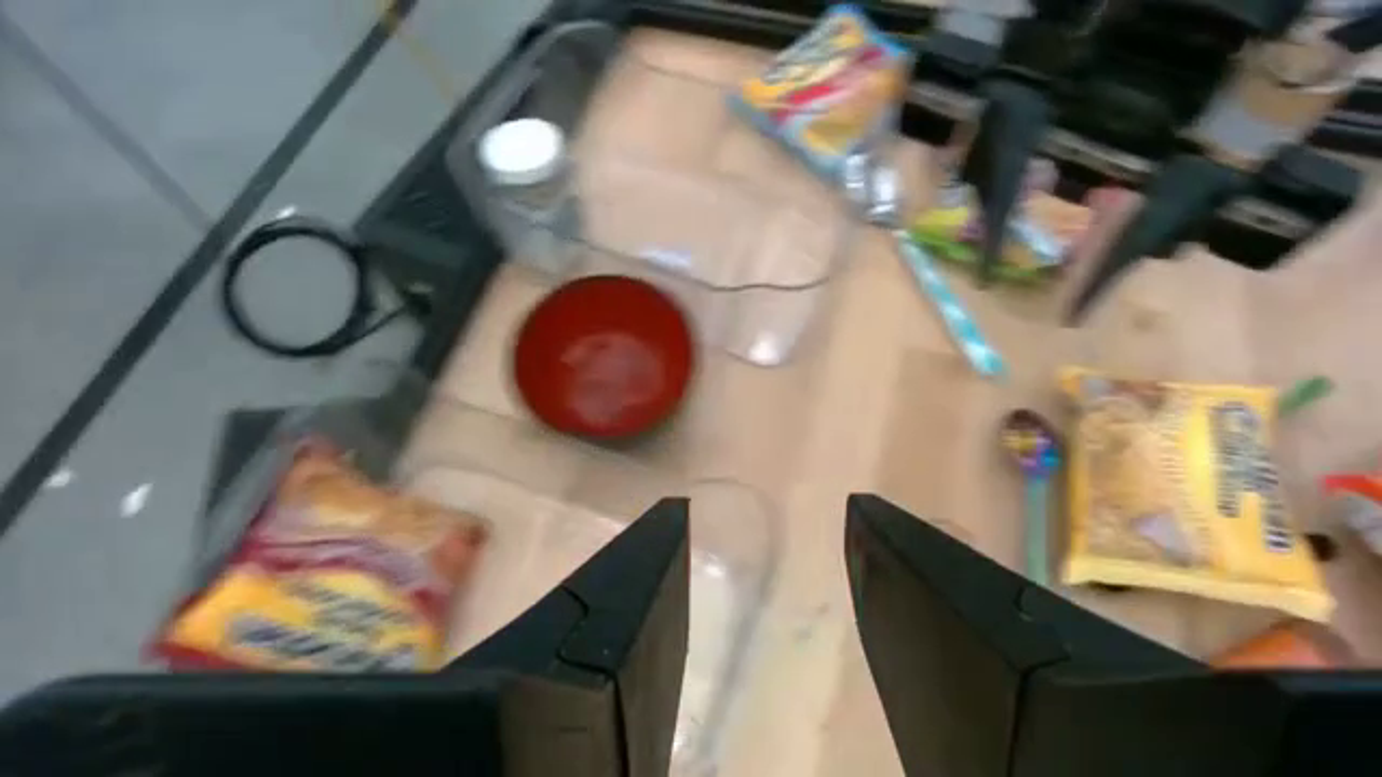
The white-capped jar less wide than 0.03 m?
no
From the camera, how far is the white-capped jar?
The white-capped jar appears at a camera distance of 0.423 m.
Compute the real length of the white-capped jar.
Measured end to end, the white-capped jar is approximately 0.105 m.
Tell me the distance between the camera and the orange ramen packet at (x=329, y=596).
The image puts the orange ramen packet at (x=329, y=596) at a depth of 0.335 m.
